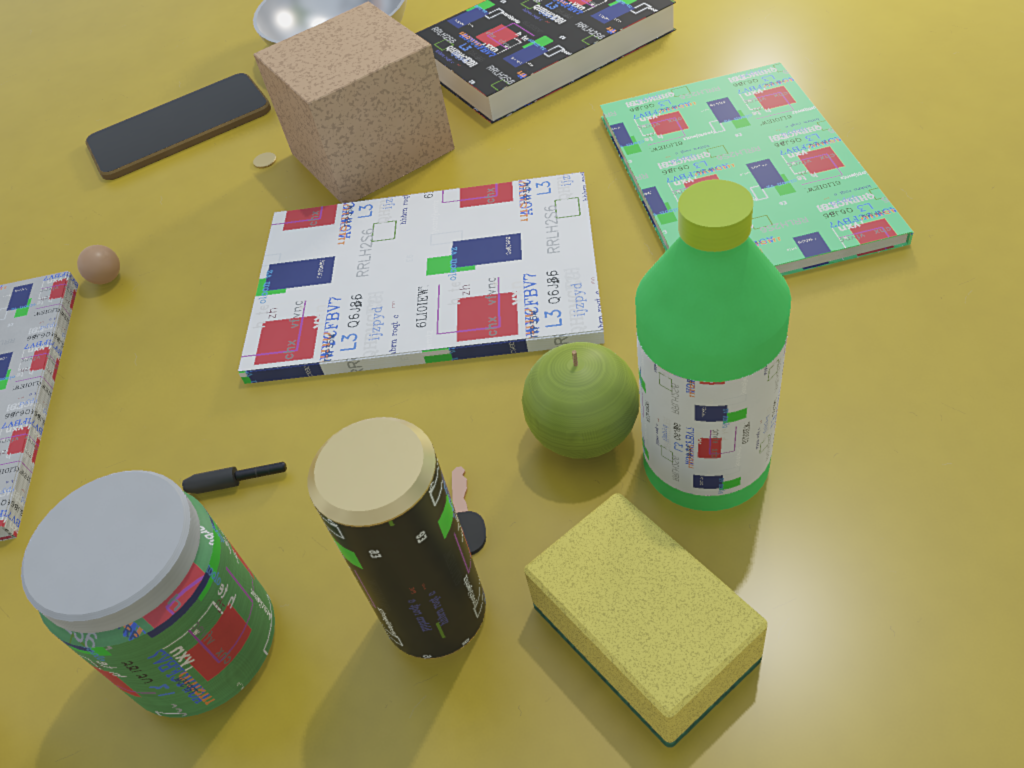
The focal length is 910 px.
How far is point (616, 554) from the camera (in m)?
0.427
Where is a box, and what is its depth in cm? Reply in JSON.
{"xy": [358, 100], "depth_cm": 64.8}
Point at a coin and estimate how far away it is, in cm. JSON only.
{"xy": [264, 160], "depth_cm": 74.9}
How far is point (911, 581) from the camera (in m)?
0.440
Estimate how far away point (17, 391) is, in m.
0.596
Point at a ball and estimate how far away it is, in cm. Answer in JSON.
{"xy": [98, 264], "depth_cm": 65.6}
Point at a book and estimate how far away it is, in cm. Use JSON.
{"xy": [762, 155], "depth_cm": 64.7}
